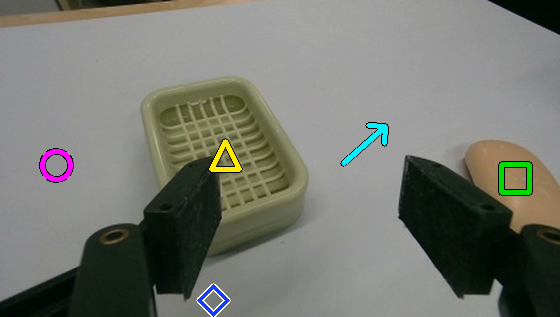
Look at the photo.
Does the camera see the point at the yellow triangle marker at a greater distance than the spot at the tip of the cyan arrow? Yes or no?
no
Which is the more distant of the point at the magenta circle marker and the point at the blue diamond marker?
the point at the magenta circle marker
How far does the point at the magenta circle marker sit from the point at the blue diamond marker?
14.6 centimeters
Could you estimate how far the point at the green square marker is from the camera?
19.6 centimeters
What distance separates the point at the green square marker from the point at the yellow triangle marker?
20.1 centimeters
